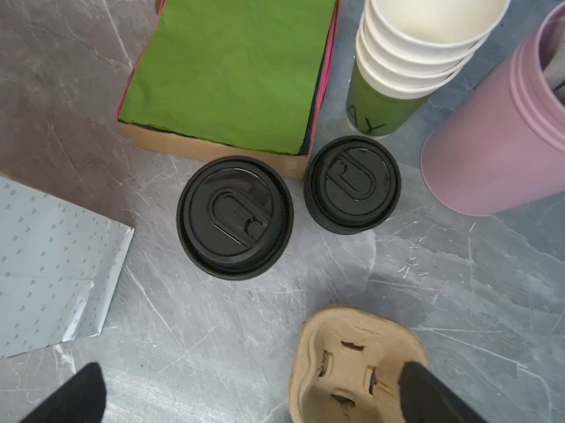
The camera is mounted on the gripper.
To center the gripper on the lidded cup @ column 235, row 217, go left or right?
left

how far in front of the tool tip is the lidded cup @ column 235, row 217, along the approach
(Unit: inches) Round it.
around 5 in

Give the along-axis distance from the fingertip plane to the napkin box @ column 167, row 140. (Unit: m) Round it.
around 0.26 m

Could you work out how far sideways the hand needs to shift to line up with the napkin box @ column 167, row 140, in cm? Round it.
left by 10 cm

